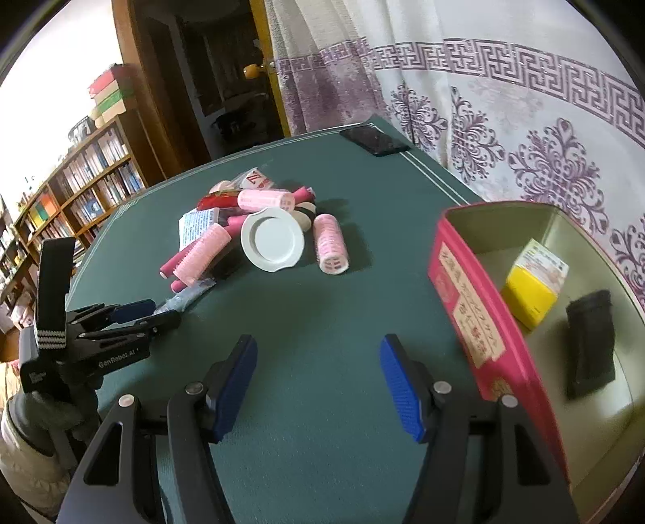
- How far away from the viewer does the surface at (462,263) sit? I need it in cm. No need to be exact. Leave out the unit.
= 14
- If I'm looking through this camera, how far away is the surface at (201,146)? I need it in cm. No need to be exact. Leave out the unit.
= 213
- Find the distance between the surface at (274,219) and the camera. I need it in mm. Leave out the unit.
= 232
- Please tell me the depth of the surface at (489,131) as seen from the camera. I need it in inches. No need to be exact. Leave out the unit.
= 8
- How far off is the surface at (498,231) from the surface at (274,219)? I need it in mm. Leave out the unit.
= 221
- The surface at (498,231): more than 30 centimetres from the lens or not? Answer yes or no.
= no
